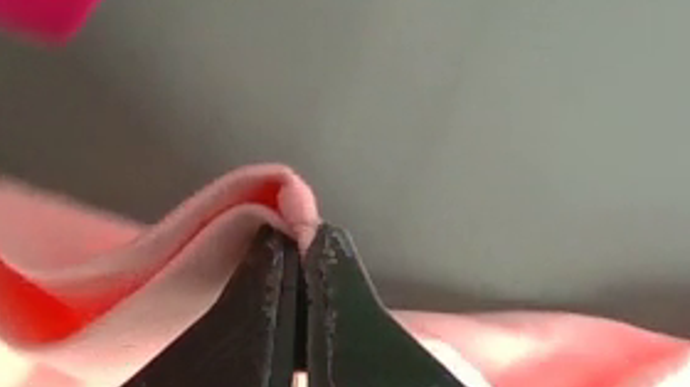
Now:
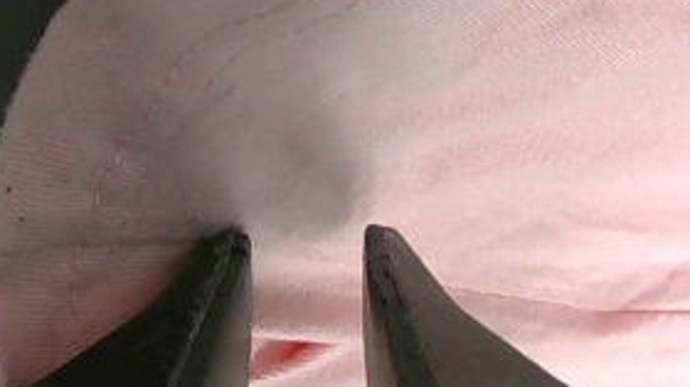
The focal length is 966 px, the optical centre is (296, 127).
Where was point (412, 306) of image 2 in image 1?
on the gripper
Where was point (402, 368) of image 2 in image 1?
on the gripper
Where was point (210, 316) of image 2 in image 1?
on the gripper
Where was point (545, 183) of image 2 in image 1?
hidden
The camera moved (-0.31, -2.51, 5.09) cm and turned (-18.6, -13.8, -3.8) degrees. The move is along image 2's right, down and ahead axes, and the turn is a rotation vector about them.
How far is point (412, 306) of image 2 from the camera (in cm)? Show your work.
Same point in image 1: it moves with the camera, so can't triangulate
Estimated depth ≈ 10.8 cm
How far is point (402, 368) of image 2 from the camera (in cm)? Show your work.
Same point in image 1: it moves with the camera, so can't triangulate
Estimated depth ≈ 9.1 cm
